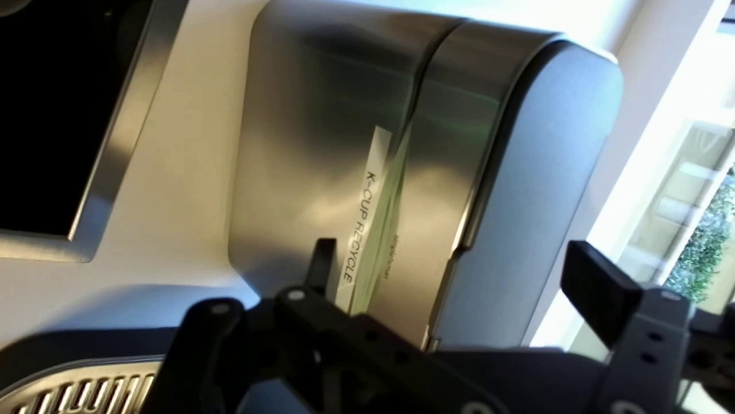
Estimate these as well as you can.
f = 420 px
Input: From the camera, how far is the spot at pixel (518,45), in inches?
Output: ~7.0in
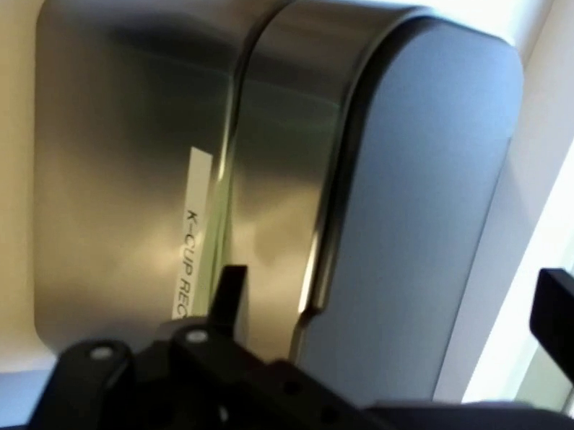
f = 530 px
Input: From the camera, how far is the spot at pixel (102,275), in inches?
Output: ~10.5in
